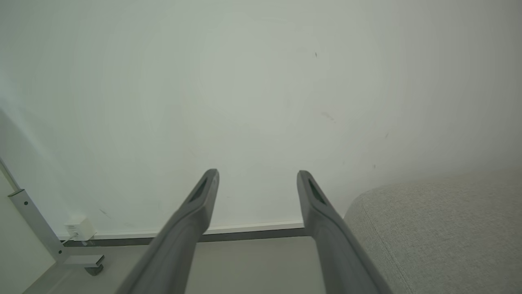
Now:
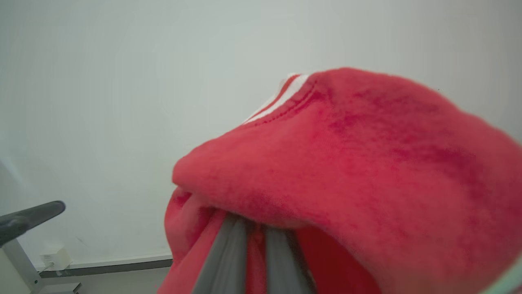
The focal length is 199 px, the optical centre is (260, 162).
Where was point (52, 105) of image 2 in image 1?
[62, 62]
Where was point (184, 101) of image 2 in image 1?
[210, 54]
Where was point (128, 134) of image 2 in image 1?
[146, 96]
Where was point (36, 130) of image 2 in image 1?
[48, 93]
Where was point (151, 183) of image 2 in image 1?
[173, 153]
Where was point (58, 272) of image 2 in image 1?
[84, 242]
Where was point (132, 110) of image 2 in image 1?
[150, 66]
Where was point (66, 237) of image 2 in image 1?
[89, 208]
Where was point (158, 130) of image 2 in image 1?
[180, 91]
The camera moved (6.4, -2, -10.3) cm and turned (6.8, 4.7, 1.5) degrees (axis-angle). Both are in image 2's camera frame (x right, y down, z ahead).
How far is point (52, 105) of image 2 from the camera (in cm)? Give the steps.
Same point in image 1: (62, 62)
Lens distortion: too large to triangulate
Estimated depth ≈ 65.2 cm
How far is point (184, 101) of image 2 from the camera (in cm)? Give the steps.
Same point in image 1: (210, 54)
Lens distortion: small
Without the rotation = (210, 54) rotated by (-6.8, -4.7, -1.5) degrees = (193, 82)
Disparity in y = 82 - 101 = -19 px
Pixels from centre = 82 - 162 = -80 px
Depth = (focal length · move down - pixels from centre · move ahead) / disparity = (199 · (-2) - (-80) · (-10.3)) / (-19) = (-398 - 824) / (-19) = -1222 / (-19) = 64.3 cm
